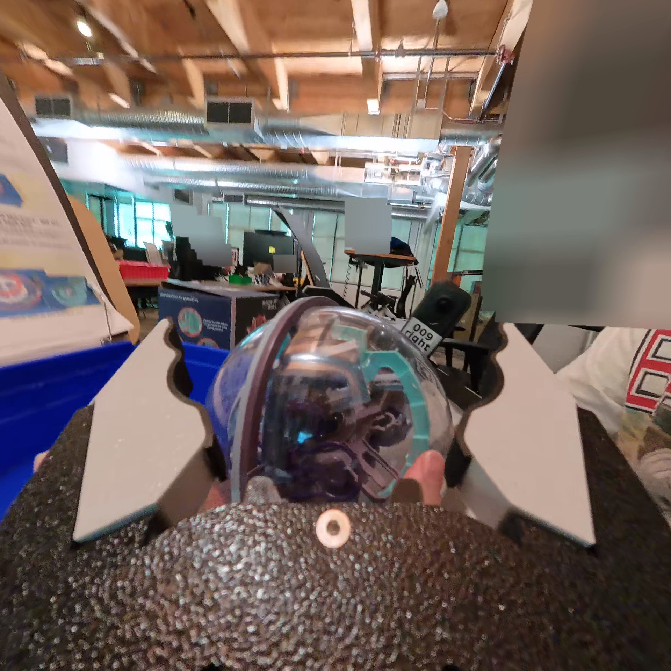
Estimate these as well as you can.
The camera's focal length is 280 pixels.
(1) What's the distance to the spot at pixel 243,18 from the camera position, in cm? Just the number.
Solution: 268.8
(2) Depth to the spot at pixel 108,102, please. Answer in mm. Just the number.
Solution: 4252
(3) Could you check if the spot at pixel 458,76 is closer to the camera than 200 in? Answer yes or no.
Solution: Yes.
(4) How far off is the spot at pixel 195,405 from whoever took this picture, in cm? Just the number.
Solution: 7.9
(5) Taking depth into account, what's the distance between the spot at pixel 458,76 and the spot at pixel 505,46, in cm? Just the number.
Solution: 123.7
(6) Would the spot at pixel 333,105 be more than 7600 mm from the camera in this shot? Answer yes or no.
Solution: No.
